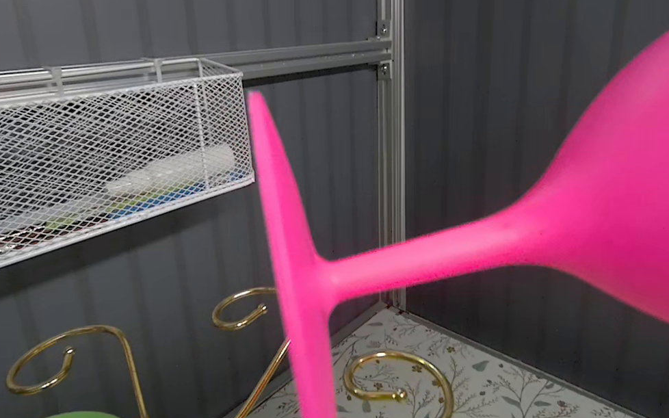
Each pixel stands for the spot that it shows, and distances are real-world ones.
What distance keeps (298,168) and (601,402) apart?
528 millimetres

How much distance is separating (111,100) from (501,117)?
551mm

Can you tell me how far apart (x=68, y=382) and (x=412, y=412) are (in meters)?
0.435

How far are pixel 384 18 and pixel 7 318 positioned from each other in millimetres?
650

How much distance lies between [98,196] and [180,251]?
18.3 cm

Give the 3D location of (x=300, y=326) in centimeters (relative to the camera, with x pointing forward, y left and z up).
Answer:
(6.6, 0.5, -1.5)

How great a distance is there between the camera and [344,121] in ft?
2.498

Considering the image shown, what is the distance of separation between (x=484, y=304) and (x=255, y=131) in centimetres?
81.1

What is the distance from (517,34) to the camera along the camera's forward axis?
0.652m

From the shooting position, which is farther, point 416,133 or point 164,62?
point 416,133

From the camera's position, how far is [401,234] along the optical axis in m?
0.900

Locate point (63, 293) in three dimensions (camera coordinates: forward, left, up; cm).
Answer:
(48.9, 28.7, -8.3)

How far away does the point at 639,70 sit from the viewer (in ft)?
0.297

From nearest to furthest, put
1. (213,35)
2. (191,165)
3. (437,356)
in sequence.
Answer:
(191,165), (213,35), (437,356)

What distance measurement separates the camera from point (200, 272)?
24.04 inches

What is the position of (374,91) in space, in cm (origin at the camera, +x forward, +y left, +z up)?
(80.2, -7.0, 19.4)

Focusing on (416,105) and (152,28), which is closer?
(152,28)

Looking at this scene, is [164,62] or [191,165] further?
[164,62]

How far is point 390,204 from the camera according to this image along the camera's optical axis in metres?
0.880

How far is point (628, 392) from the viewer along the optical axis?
0.693 meters

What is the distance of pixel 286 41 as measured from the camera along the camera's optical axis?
0.640m

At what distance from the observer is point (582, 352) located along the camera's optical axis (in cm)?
72.2

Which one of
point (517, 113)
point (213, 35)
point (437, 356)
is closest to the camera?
point (213, 35)
